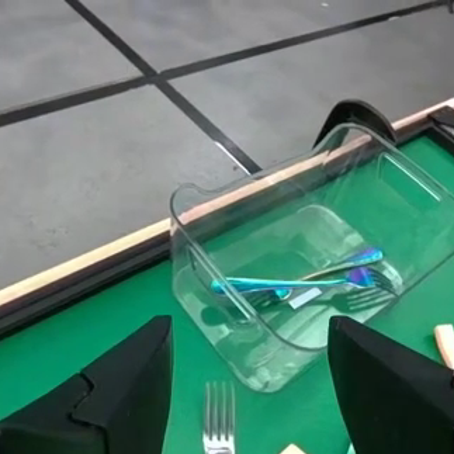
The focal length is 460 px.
Along the hand's up/down axis, how far is the thin fork at pixel [219, 391] from the gripper's pointing line (m)?
=> down 0.176 meters
How far is it, along the gripper's heading, from the fingertips to the thin fork at pixel [219, 391] (m)?
=> 0.218 meters
The gripper needs to line up with the thin fork at pixel [219, 391]; what side-to-side move does that take (m)?
=> left 0.003 meters
